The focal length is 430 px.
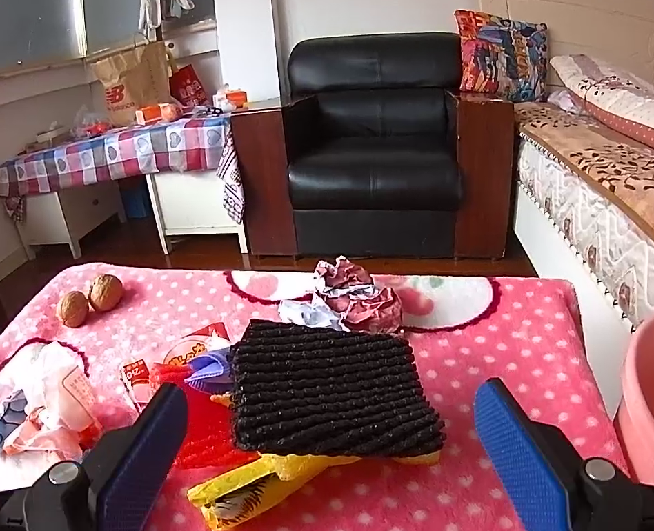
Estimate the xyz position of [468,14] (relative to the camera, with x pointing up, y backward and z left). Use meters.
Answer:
(1.034, -1.451, -0.574)

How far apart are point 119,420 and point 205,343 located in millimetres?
84

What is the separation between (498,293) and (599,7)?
6.301 ft

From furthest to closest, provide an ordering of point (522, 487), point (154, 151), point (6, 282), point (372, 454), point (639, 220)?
point (6, 282) → point (154, 151) → point (639, 220) → point (372, 454) → point (522, 487)

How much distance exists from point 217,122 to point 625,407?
4.593 ft

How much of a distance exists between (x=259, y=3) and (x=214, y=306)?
1825 mm

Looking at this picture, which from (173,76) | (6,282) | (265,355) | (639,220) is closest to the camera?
(265,355)

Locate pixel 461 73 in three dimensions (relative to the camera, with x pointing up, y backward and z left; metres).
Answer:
(0.785, -1.545, -0.542)

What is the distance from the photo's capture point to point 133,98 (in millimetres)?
1654

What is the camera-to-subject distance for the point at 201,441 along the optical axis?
0.210 metres

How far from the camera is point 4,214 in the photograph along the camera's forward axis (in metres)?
1.630

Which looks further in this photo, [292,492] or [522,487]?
[292,492]

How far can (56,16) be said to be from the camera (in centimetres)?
174.5

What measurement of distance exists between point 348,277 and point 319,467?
6.64 inches

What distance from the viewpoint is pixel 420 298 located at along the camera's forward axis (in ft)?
1.122

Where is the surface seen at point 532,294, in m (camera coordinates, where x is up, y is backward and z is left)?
(-0.024, -0.326, -0.172)

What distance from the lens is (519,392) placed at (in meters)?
0.247

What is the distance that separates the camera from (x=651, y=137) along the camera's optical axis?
0.780 meters

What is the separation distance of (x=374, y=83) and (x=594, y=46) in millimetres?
1040

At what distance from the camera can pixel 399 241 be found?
1405mm

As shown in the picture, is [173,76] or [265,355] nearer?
[265,355]

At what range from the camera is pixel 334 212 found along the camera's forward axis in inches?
54.85
